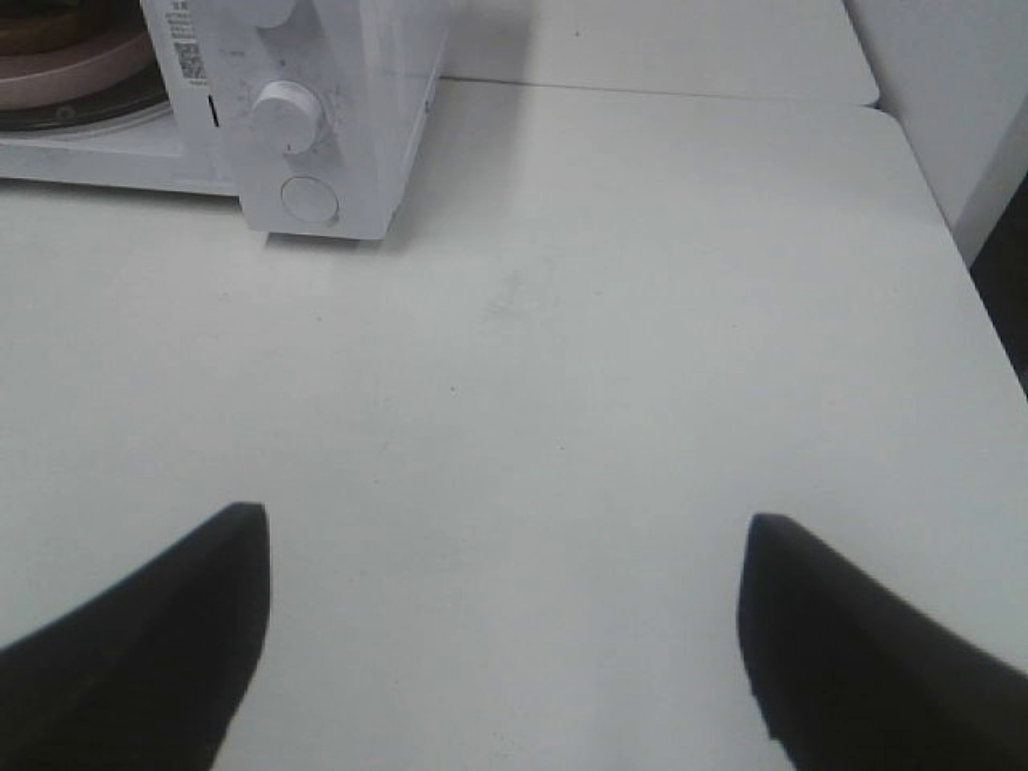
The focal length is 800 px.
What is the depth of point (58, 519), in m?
0.41
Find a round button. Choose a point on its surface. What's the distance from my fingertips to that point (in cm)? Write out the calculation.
Where the fingertips would meet: pixel (516, 564), depth ≈ 12.0 cm
Round button: pixel (286, 113), depth ≈ 44.8 cm
Forward = object depth - fingertip depth = 44.8 - 12.0 = 32.8 cm
Right of the fingertips ≈ -12.7 cm
Down from the fingertips ≈ -16.6 cm
Distance = sqrt(forward^2 + right^2 + down^2) = sqrt(32.8^2 + (-12.7)^2 + (-16.6)^2) = 38.9 cm
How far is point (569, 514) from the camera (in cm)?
41.6
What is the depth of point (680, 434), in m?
0.45
